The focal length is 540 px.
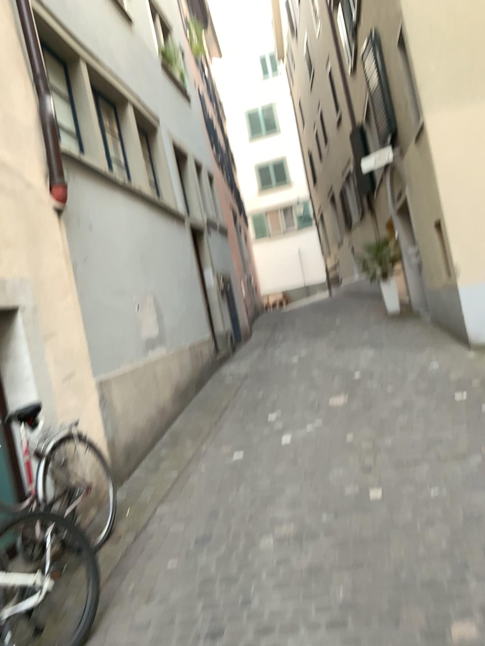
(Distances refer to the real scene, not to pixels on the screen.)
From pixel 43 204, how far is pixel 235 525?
2403 mm

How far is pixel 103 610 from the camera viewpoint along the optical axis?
256 centimetres

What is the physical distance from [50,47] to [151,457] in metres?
3.49

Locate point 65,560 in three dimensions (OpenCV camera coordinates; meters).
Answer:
(-0.96, 1.29, 2.92)

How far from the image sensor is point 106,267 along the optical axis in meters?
4.73

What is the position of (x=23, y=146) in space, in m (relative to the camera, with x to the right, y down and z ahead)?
(-1.41, -1.12, 3.48)

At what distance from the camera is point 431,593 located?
223 centimetres

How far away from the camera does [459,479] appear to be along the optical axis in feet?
10.5

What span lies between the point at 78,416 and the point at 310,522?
1678mm

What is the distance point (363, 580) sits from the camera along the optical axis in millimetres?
2400

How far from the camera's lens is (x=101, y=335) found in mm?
4359

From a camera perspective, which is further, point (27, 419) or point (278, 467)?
point (278, 467)

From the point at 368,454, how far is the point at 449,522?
1107 millimetres

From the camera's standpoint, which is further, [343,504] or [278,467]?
[278,467]

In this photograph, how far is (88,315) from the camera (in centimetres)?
420

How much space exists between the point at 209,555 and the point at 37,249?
2.17 metres

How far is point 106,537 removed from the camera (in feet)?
10.5

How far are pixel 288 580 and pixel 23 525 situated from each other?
120 centimetres

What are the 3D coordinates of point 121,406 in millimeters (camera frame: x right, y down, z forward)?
(-1014, 707, 4508)

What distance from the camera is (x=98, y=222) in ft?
15.5
